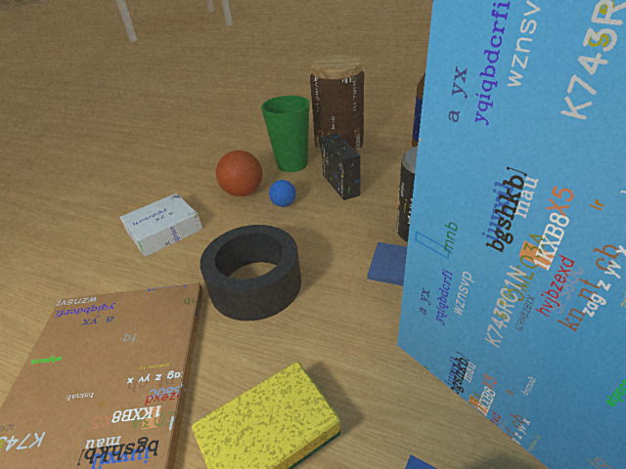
nearest pick (the jar at (337, 99), the box at (161, 224)): the box
the box at (161, 224) / the tile at (388, 264) distance: 30.3 cm
dist pixel (179, 306) to the jar at (337, 99): 40.0 cm
farther from camera (pixel (406, 340) vs the tile at (388, 264)): the tile at (388, 264)
pixel (525, 425) z distance from camera: 29.6 cm
z offset pixel (141, 218) from pixel (71, 399): 19.0 cm
viewer distance to pixel (519, 227): 22.4 cm
